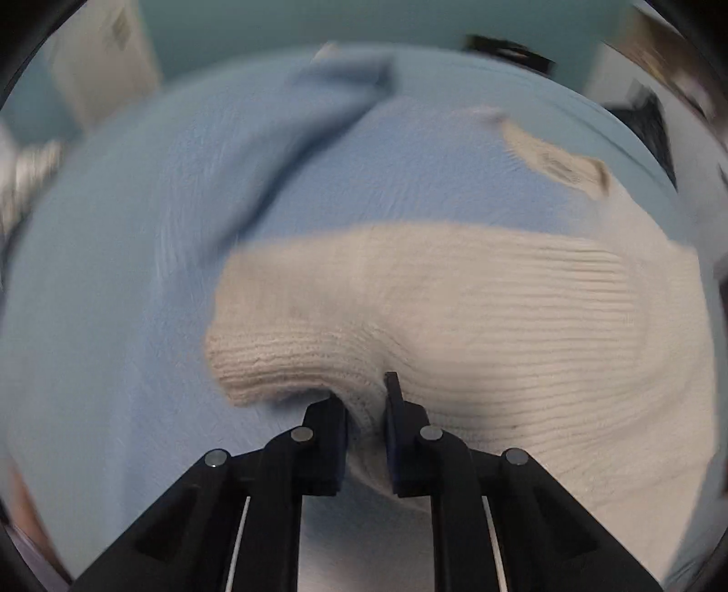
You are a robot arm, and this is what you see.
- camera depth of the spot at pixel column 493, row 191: 6.4 inches
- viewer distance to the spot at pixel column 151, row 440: 4.2 inches
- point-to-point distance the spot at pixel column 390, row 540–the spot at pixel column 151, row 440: 5.3 inches
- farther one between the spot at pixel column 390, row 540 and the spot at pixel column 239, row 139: the spot at pixel column 239, row 139
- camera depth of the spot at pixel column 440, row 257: 5.3 inches
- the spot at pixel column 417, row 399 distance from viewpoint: 4.4 inches
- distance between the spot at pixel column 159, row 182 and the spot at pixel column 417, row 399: 10.5 inches
